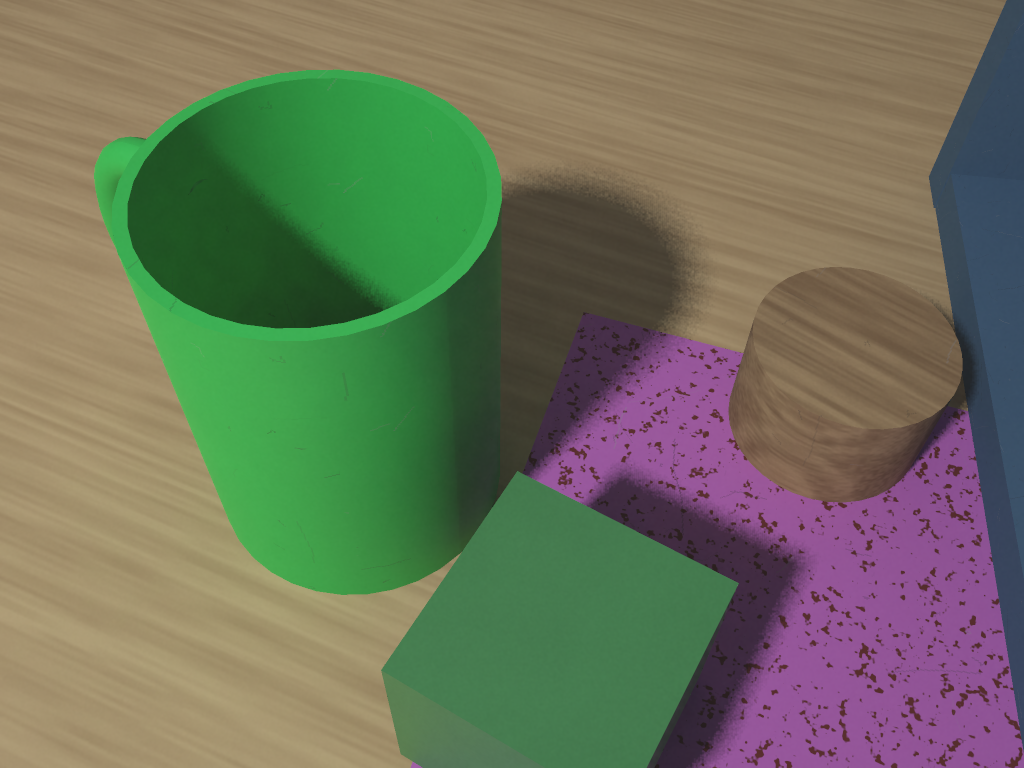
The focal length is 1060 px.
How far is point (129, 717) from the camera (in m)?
0.26
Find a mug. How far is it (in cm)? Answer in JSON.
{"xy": [316, 243], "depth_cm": 27.5}
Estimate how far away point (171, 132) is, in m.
0.22
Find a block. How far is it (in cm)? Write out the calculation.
Pixel: (554, 643)
Edge pixels: (430, 599), (675, 723)
Span in the image = sqrt((675 - 430)^2 + (723 - 599)^2) = 275 px
Real span ≈ 5.4 cm
Depth = focal length * real span / span in the image = 1060 * 5.4 / 275 = 20.8 cm
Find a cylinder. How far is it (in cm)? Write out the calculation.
Pixel: (842, 383)
Edge pixels: (808, 497), (882, 275)
Span in the image = sqrt((882 - 808)^2 + (497 - 275)^2) = 234 px
Real span ≈ 6.5 cm
Depth = focal length * real span / span in the image = 1060 * 6.5 / 234 = 29.4 cm
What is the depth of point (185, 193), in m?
0.24
